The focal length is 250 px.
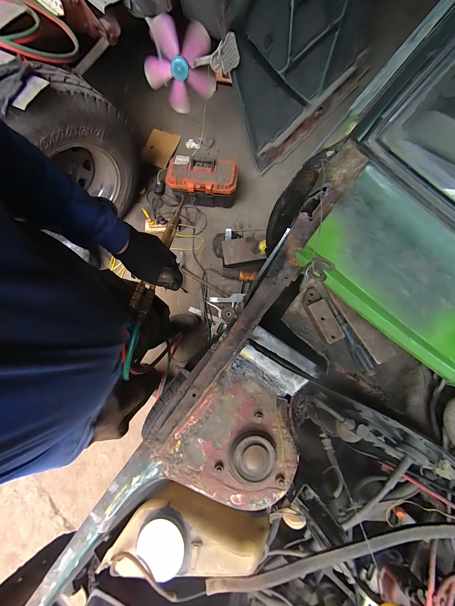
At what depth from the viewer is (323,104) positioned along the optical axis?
1.798 metres

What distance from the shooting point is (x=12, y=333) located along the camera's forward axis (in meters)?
0.216

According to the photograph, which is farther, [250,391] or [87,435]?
[87,435]

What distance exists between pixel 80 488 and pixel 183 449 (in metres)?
1.302

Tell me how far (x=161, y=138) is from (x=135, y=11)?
23.78 inches

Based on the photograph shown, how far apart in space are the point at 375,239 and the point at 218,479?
448 millimetres

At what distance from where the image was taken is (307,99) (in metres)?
1.678

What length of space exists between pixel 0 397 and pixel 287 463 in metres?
0.387

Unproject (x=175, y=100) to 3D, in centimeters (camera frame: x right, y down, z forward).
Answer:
(-24.7, -96.2, 118.9)

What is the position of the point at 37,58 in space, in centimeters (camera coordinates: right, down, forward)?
(-65.9, -84.9, 86.7)

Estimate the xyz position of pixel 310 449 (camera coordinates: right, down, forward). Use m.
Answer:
(0.310, 0.544, 0.929)

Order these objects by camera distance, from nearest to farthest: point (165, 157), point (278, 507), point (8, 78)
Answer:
1. point (278, 507)
2. point (8, 78)
3. point (165, 157)

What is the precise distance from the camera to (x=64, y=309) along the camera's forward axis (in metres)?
0.280

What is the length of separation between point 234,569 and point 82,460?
1.270 m

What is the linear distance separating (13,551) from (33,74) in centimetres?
205.6

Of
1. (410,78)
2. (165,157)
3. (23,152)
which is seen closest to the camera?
(23,152)

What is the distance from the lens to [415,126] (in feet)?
1.280

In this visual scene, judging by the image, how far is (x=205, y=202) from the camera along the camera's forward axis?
157.1 centimetres

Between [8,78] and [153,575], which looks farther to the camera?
[8,78]

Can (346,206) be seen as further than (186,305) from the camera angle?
No

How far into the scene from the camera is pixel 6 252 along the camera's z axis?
0.211m

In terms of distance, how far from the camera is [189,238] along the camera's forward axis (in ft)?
5.069

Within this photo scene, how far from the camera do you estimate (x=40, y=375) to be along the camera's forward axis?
0.795 feet
